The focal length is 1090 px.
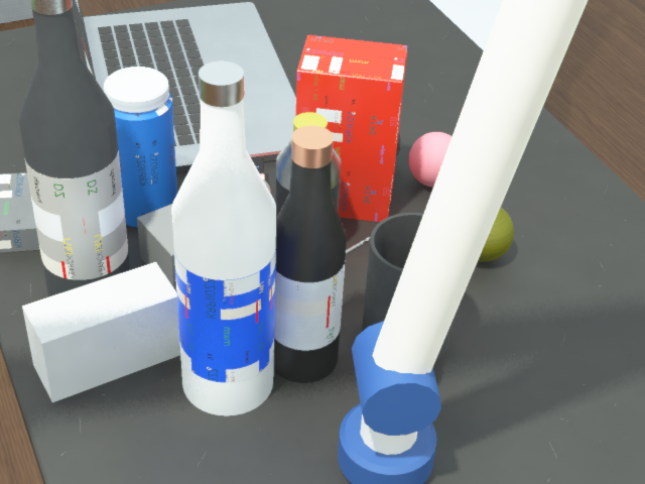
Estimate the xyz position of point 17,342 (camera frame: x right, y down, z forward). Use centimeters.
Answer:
(-26.3, 8.7, 93.7)

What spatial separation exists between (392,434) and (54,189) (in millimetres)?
336

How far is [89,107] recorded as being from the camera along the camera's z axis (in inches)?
33.44

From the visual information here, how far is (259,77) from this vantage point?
1255mm

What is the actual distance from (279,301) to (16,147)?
0.433m

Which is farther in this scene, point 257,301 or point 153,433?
point 153,433

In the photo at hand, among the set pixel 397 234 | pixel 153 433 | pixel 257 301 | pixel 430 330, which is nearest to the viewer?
pixel 430 330

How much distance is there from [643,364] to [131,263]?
47.3cm

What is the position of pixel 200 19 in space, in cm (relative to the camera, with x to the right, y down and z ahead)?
(-15.2, -27.6, 135.0)

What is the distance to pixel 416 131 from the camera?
120.5 centimetres

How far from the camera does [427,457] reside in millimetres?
820

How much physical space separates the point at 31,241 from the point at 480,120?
21.12 inches

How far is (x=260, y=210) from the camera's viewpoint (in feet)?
2.532

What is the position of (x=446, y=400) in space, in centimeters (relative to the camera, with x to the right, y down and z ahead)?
(10.4, 13.3, 90.7)

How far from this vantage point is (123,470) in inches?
33.04

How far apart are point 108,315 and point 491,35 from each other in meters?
0.407

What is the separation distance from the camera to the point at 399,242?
93.7 cm

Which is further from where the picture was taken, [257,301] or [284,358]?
[284,358]

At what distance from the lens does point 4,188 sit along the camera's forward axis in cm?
105.3

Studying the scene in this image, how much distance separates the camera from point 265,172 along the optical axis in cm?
113.6

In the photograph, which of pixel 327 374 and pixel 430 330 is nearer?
pixel 430 330

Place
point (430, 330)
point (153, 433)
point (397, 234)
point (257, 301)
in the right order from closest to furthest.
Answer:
point (430, 330)
point (257, 301)
point (153, 433)
point (397, 234)

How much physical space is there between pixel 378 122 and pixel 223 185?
29.0 cm
